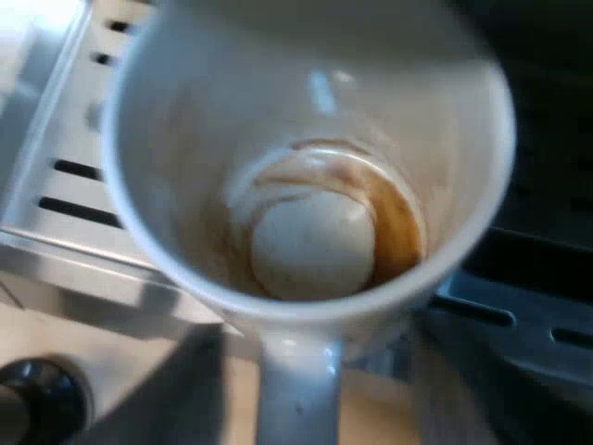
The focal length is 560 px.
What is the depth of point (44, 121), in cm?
22.8
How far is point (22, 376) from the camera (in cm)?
24.2
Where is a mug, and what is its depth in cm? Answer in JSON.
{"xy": [223, 81], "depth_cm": 14.6}
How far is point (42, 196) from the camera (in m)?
0.219
